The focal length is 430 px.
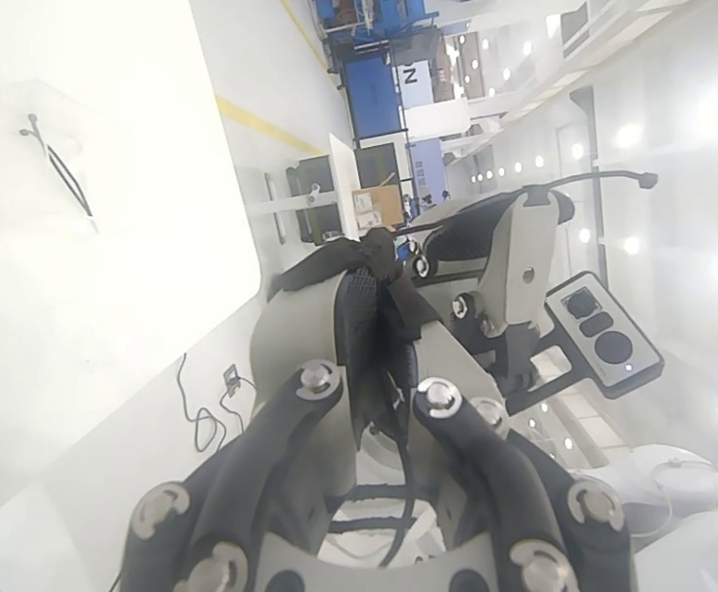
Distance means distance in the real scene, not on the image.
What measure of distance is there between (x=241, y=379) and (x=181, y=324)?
1.659m

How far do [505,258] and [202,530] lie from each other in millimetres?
164

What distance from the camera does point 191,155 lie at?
0.582 m

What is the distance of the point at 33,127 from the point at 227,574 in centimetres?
40.0

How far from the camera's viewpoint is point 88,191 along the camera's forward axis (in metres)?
0.392

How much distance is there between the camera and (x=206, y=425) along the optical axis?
1.730m

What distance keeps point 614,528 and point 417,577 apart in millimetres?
35

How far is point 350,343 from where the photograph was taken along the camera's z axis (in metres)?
0.123

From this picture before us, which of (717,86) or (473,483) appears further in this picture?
(717,86)

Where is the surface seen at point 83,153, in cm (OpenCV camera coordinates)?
(-23.9, -12.6, 39.5)

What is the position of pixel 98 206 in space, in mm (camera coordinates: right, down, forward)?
(-229, -80, 400)

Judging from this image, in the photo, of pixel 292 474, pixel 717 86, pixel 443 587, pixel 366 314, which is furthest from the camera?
pixel 717 86

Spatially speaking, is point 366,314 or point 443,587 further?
point 366,314

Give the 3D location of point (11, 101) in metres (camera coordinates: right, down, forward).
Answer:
(-0.251, -0.143, 0.331)

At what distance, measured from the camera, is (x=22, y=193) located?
12.92 inches

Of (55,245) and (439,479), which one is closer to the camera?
(439,479)

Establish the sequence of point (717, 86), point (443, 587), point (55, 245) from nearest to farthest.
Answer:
1. point (443, 587)
2. point (55, 245)
3. point (717, 86)

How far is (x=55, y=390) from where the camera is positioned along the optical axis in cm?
33.0

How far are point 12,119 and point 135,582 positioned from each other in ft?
1.244

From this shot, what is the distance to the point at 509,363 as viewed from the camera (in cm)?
21.2

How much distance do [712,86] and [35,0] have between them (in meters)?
5.748

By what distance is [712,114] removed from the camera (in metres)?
4.160

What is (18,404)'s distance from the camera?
301mm
